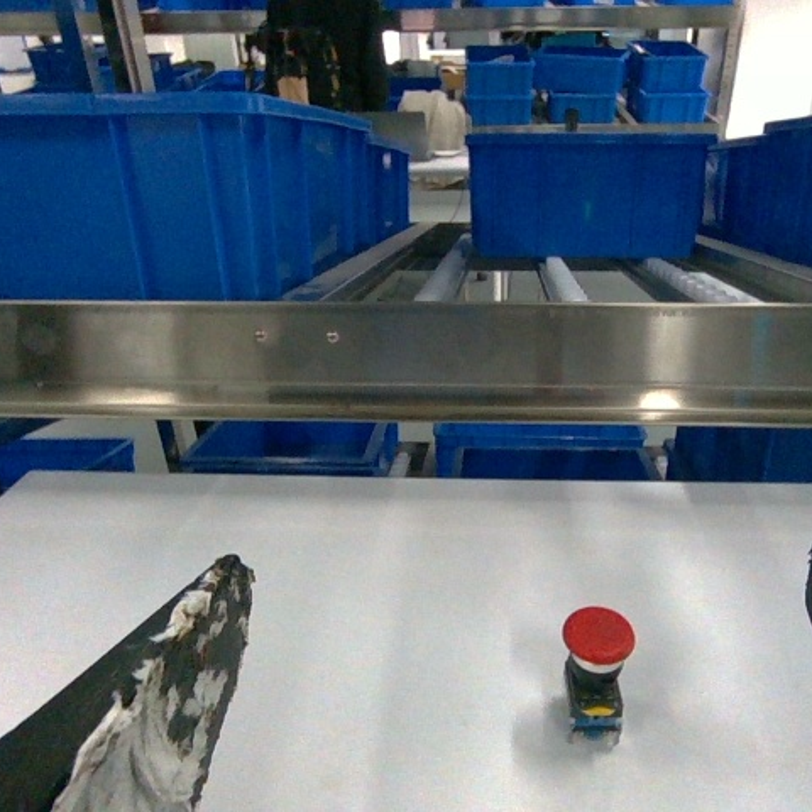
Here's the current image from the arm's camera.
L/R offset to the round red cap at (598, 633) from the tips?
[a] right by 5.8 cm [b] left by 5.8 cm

[a] right by 5.8 cm

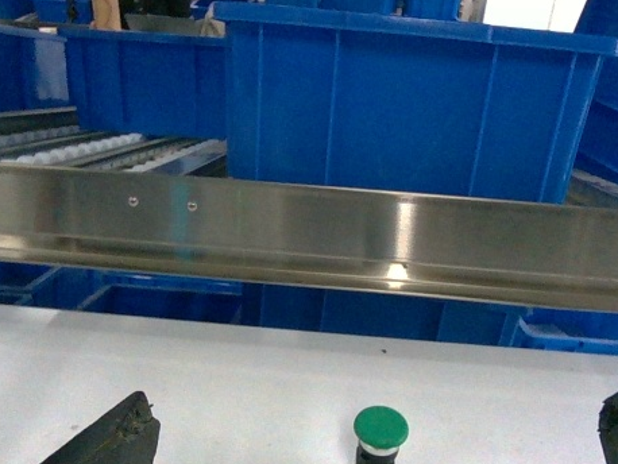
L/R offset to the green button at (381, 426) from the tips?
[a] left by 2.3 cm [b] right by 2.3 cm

[b] right by 2.3 cm

